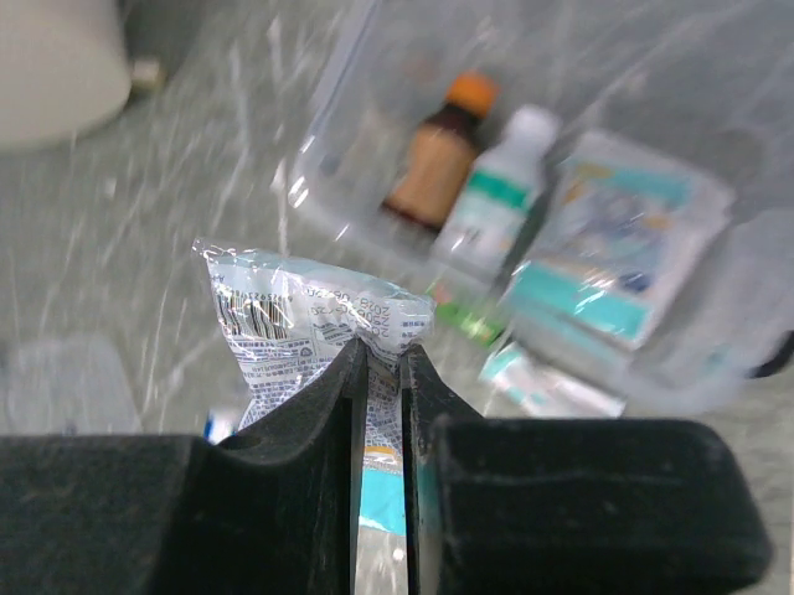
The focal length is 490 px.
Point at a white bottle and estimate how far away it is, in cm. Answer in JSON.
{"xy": [505, 182], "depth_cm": 28.5}
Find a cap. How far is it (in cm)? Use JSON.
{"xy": [473, 92], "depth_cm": 30.0}
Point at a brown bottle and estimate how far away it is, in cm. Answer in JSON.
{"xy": [442, 155], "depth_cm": 29.8}
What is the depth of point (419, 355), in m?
0.130
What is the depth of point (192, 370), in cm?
41.1
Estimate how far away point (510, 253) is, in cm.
32.7
